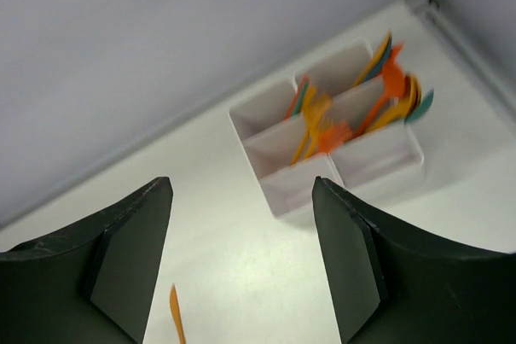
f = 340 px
gap fingertips the utensil at (420, 111) - 26.1 centimetres
